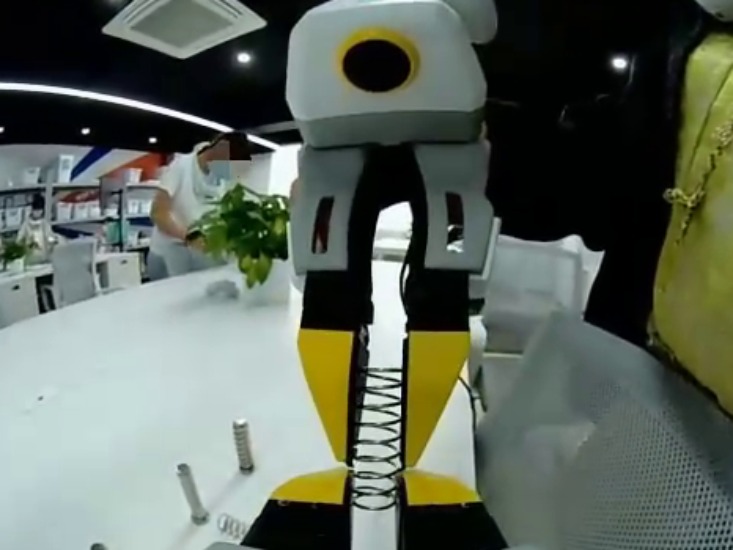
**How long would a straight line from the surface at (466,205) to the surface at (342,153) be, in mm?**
57 millimeters

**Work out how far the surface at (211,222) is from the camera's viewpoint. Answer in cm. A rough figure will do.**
81 centimeters, roughly.

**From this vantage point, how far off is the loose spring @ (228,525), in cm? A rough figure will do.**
Close to 19 centimeters.

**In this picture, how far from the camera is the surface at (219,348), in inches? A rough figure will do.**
Looks like 22 inches.

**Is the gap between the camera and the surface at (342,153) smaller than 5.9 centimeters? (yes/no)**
no

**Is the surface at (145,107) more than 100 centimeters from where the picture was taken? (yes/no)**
yes

